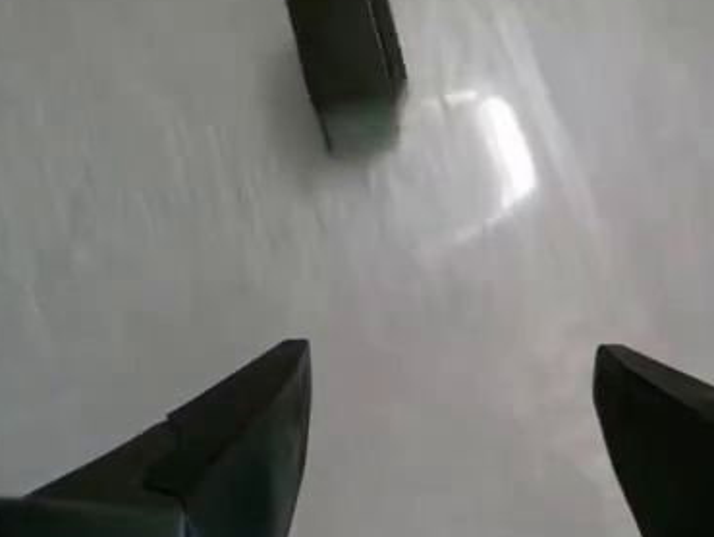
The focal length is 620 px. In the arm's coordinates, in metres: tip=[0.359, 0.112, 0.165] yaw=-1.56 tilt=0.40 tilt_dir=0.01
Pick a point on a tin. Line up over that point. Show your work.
Tin: at (342, 35)
Spot straight below the gripper: (420, 318)
Error right in the image ≈ -0.030 m
Error up in the image ≈ 0.099 m
Image right, in the arm's axes = (cos(yaw), sin(yaw)) = (cos(-1.56), sin(-1.56)) = (0.011, -1.000)
Image up, in the arm's axes = (-sin(yaw), cos(yaw)) = (1.000, 0.011)
Move = error right × image right + error up × image up = -0.030 × (0.011, -1.000) + 0.099 × (1.000, 0.011) = (0.099, 0.031) m
Target = tip + move = (0.359, 0.112) + (0.099, 0.031) = (0.458, 0.143) m
Distance to move = √(0.099² + 0.031²) = 0.104 m
Already lined up (within 0.02 m)? 0.104 ≥ 0.02, so no
